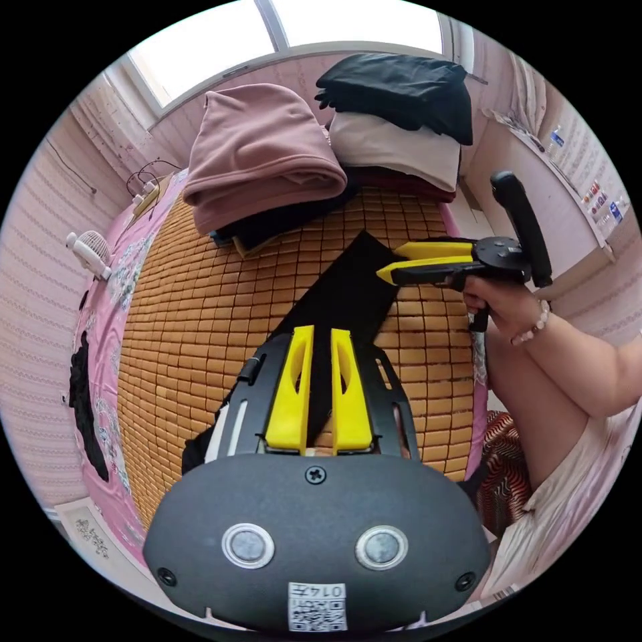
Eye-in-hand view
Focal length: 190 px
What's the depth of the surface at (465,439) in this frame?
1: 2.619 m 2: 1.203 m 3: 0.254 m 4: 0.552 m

3

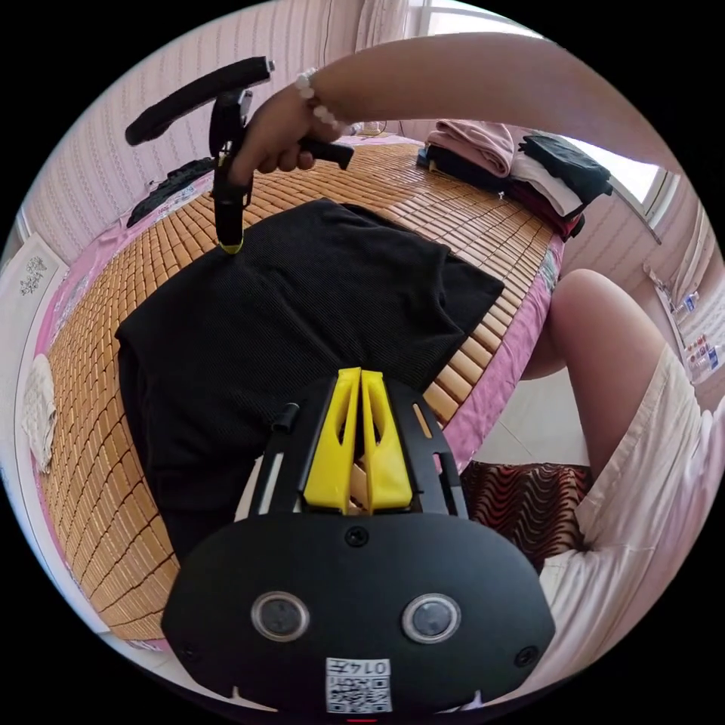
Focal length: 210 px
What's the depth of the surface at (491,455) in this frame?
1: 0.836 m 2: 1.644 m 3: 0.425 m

1

